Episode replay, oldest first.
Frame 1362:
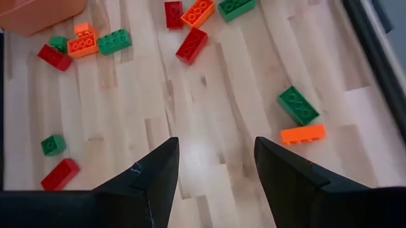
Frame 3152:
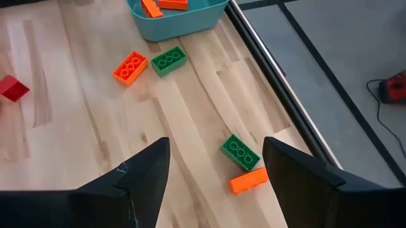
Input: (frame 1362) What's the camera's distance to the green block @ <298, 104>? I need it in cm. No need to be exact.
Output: ~33 centimetres.
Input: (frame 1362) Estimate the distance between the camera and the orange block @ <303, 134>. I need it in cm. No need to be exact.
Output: ~31 centimetres.
